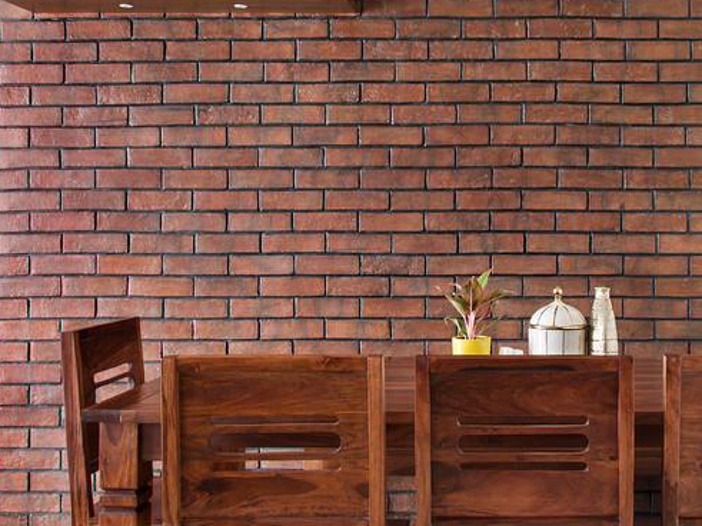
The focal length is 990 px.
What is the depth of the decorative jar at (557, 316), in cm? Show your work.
Opposite edges: (557, 286), (557, 354)
Physical span: about 18.4 cm
Span in the image = 354 - 286 = 68 px
Depth = focal length * physical span / span in the image = 990 * 18.4 / 68 = 267.9 cm
